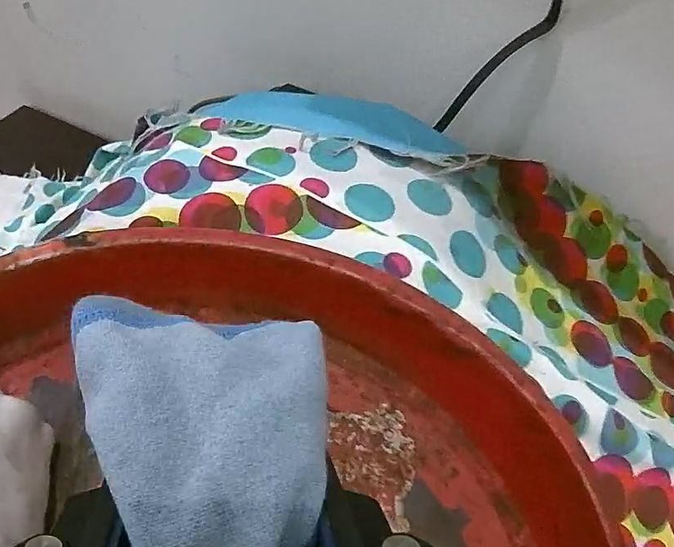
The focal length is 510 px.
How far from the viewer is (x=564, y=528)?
162 mm

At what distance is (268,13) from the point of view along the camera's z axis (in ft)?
1.064

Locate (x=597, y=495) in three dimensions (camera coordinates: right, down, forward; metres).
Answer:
(0.100, 0.075, 0.154)

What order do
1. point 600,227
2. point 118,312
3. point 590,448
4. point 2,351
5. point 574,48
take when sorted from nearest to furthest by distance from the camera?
point 118,312 < point 2,351 < point 590,448 < point 574,48 < point 600,227

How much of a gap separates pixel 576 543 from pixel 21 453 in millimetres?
199

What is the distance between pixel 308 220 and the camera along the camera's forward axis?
22.7cm

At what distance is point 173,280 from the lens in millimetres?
195

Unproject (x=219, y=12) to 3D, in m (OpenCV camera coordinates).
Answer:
(-0.078, -0.200, 0.340)

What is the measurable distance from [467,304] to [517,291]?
0.043 m

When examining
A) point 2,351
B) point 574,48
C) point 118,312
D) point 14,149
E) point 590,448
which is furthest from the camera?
point 14,149

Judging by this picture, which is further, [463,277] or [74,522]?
[463,277]

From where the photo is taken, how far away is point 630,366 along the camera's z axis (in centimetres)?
24.4

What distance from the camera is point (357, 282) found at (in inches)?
7.58

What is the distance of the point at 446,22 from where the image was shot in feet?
0.905

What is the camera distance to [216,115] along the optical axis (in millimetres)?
276

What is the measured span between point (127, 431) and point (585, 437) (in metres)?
0.204

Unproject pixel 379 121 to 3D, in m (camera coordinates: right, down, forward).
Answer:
(0.026, -0.083, 0.270)

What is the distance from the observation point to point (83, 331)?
106 millimetres

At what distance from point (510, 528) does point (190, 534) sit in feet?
0.501

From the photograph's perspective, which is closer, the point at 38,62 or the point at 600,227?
the point at 600,227

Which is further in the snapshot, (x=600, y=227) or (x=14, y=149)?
(x=14, y=149)

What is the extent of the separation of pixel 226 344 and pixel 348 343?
0.106 metres

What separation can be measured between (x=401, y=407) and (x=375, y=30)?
0.762ft
